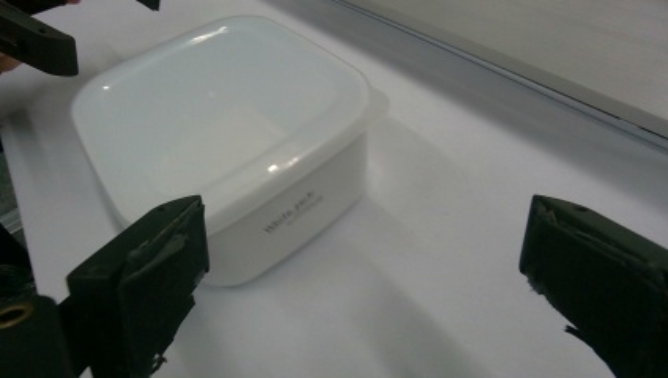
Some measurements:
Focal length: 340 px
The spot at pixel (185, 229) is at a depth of 3 inches.
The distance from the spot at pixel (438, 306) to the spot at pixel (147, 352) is 5 inches.
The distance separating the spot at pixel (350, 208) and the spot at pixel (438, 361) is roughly 3 inches.
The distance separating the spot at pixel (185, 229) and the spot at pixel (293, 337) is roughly 4 inches.
